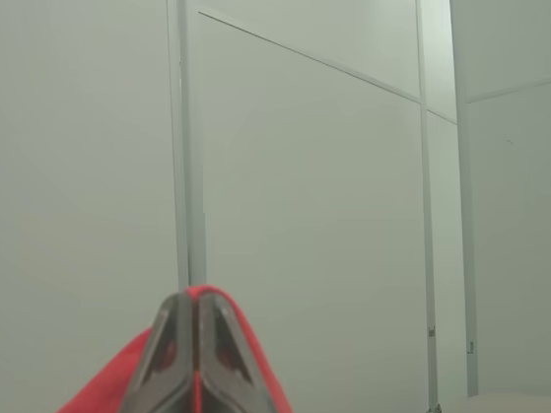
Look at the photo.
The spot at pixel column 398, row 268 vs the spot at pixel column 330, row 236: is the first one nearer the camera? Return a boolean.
false
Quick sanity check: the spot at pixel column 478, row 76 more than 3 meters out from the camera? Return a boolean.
false
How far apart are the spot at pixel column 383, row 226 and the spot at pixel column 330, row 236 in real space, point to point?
Close to 0.24 meters.
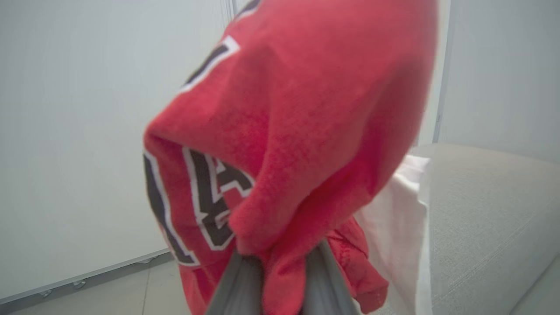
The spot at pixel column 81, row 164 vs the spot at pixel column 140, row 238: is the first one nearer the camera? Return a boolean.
true
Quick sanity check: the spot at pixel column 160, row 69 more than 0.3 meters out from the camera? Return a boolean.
true
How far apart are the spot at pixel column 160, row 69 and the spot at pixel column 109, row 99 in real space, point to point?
Close to 0.17 meters.
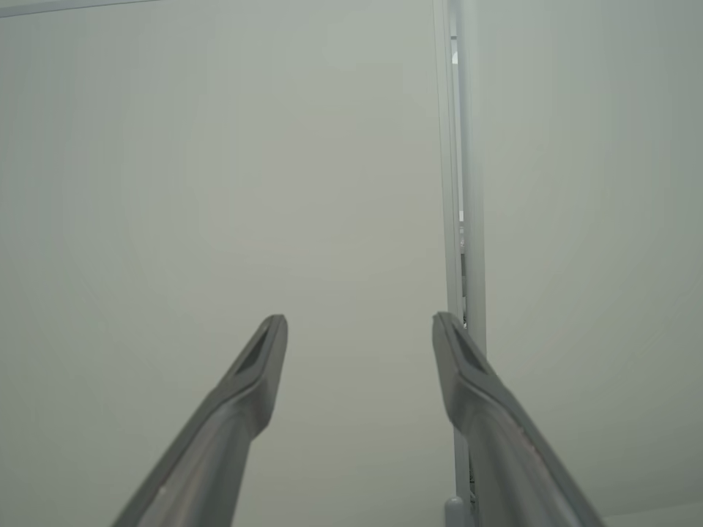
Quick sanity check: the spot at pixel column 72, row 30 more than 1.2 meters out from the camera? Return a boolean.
false
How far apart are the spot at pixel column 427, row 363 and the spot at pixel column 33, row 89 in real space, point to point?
Close to 0.84 meters.
